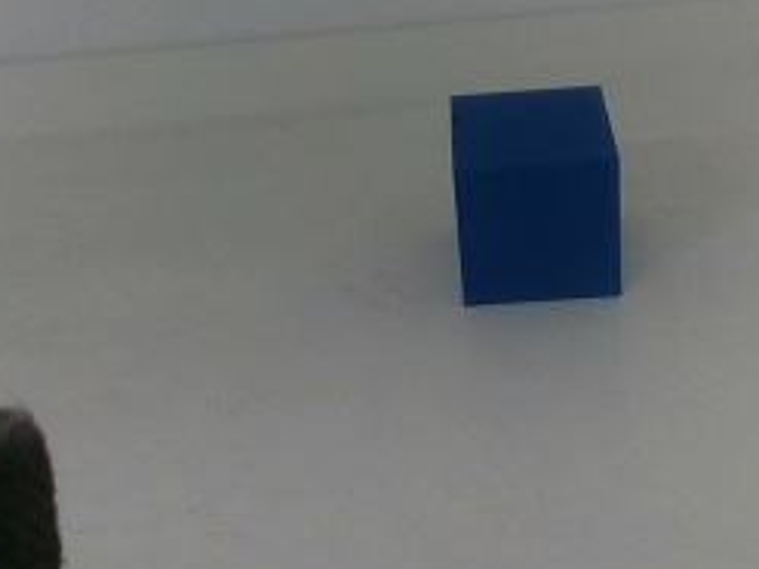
(1) What is the depth value of the blue cube, in cm?
Solution: 42.9 cm.
(2) Check whether the blue cube measures more than 8 cm from side to side.
Solution: No.
